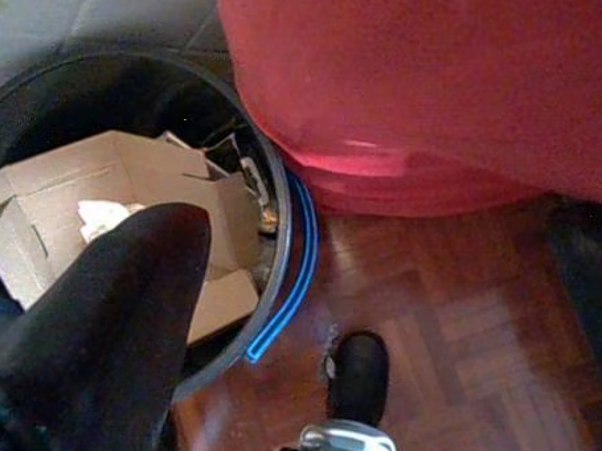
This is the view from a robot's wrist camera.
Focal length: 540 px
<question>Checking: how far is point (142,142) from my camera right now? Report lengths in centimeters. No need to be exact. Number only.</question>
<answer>54</answer>
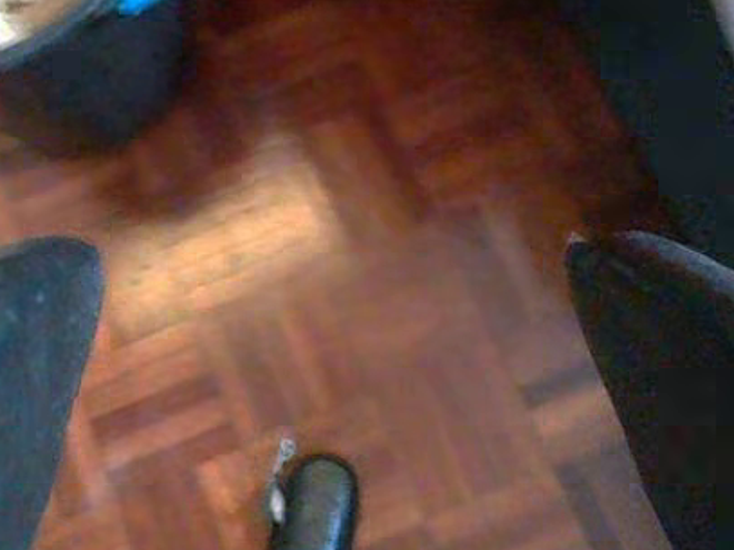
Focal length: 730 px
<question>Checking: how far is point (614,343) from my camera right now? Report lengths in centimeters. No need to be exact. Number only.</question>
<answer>10</answer>
